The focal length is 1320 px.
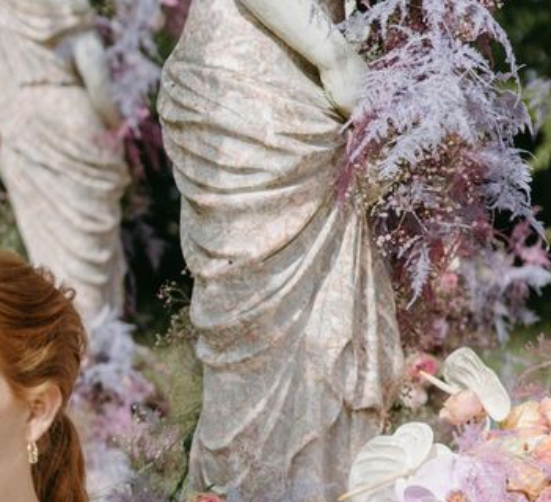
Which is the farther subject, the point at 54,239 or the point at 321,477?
the point at 54,239

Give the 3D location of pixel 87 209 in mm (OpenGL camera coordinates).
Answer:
(-871, 194, -6134)

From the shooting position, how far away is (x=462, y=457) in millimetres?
2194

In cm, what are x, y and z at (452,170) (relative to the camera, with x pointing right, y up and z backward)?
(40, 18, -299)

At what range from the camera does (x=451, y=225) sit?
305 cm

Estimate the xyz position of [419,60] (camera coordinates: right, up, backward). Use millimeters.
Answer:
(322, 425, -2913)

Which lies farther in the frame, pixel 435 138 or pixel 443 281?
pixel 443 281

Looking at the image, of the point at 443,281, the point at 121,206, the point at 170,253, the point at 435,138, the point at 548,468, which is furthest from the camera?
the point at 170,253

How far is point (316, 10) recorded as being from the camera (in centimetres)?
295

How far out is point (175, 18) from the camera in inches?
259

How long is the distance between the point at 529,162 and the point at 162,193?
7.20m

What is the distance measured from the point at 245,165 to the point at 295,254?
0.23m

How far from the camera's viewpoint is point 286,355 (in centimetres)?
304

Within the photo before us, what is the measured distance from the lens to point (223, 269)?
304 cm

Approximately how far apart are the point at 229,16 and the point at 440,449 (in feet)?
4.10

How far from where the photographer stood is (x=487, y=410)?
7.57 ft

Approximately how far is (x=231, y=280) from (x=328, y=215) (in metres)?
0.27

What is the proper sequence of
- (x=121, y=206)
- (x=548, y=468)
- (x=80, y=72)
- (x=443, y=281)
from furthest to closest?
(x=121, y=206), (x=80, y=72), (x=443, y=281), (x=548, y=468)

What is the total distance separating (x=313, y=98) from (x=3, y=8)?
331 cm

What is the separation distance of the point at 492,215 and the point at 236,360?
0.70m

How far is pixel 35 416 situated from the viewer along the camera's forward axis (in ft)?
7.08

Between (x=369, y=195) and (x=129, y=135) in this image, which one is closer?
(x=369, y=195)

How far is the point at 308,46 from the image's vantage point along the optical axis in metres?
2.95
